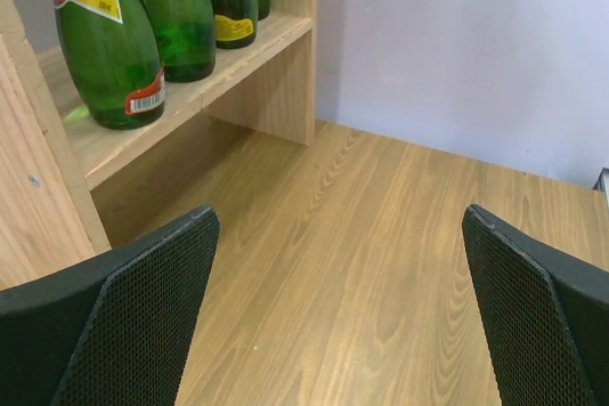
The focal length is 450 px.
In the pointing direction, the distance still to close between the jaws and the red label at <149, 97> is 19.2cm.
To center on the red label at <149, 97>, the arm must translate left.
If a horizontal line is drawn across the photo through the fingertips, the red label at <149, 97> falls above it.
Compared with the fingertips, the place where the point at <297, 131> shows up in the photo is higher.
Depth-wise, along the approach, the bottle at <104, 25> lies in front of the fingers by 19.5cm.
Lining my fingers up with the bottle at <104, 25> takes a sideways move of 17.4cm left.
